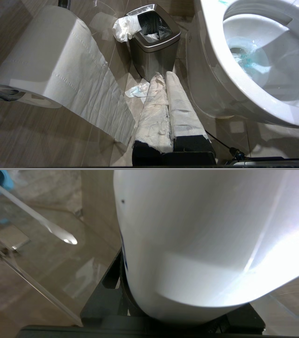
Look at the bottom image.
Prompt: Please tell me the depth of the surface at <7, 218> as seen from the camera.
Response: 17.7in

